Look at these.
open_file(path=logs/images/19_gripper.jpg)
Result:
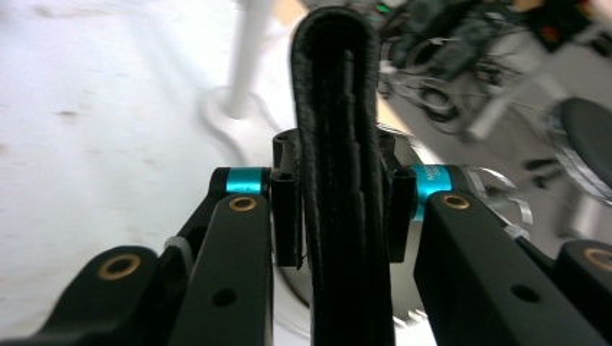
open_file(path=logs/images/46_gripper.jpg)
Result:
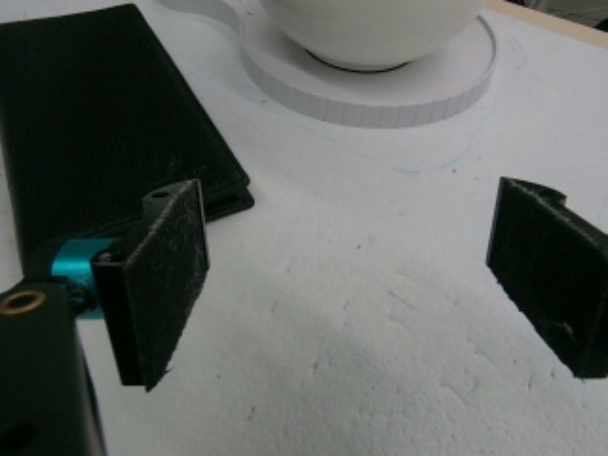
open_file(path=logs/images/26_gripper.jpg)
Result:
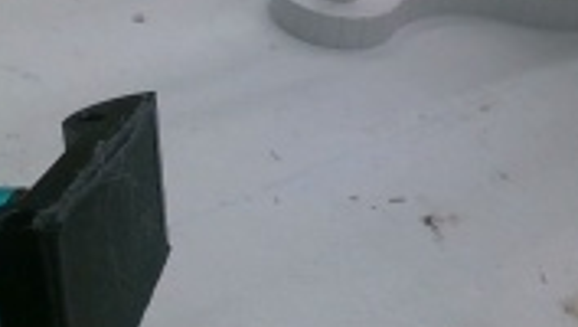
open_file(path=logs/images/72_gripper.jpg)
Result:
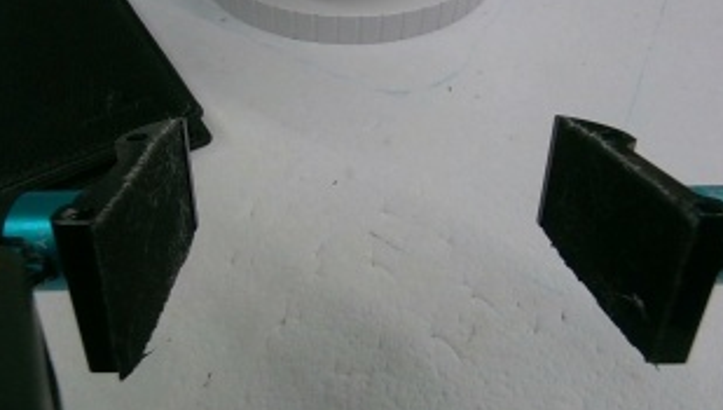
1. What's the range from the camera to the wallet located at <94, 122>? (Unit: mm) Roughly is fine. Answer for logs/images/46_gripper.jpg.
199
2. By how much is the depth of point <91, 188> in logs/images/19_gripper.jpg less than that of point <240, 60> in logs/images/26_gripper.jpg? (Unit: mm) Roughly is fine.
56
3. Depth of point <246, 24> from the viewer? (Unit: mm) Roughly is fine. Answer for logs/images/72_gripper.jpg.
239
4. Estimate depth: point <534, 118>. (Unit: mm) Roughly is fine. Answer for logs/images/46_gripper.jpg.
239
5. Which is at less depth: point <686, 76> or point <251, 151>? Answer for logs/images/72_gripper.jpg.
point <251, 151>
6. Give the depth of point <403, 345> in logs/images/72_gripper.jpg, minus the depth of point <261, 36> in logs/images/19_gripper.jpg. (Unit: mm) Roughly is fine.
-59
